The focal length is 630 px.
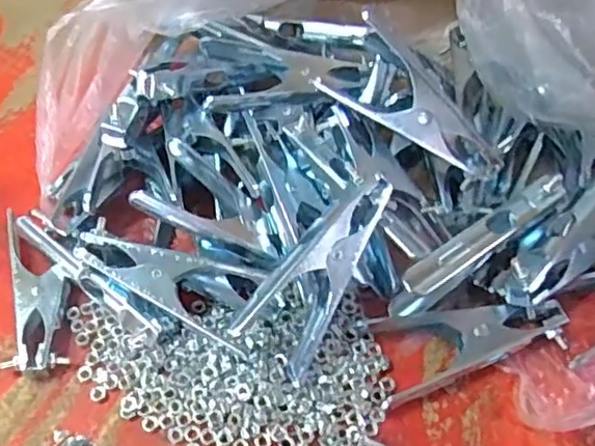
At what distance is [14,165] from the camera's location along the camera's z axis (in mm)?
506

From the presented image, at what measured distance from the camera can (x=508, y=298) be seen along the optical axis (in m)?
0.436

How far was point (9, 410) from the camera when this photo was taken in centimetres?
39.1

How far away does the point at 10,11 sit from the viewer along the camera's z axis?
63.1cm

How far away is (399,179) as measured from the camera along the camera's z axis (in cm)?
47.0

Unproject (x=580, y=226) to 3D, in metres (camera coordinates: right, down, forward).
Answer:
(0.183, 0.004, 0.442)

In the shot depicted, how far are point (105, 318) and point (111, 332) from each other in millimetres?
12

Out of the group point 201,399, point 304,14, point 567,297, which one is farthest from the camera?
point 304,14

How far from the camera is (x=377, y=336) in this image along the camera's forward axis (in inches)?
17.17

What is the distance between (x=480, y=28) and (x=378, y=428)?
1.005 feet

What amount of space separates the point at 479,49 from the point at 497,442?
0.274 meters

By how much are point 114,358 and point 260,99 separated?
0.726ft

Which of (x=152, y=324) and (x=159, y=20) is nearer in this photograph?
(x=152, y=324)

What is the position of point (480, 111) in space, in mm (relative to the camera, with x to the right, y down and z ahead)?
(133, -82, 494)

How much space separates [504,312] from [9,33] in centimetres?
51.3

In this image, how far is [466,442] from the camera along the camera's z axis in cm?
40.3

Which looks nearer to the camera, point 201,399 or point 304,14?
point 201,399

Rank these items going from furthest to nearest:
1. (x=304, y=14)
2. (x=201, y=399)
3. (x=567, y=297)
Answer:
1. (x=304, y=14)
2. (x=567, y=297)
3. (x=201, y=399)

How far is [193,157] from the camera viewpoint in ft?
1.435

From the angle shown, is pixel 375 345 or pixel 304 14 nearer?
pixel 375 345

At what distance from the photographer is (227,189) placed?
0.438 metres

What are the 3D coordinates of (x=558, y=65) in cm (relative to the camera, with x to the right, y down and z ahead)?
(16.4, -10.0, 43.6)

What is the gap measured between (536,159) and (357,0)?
21.7 centimetres
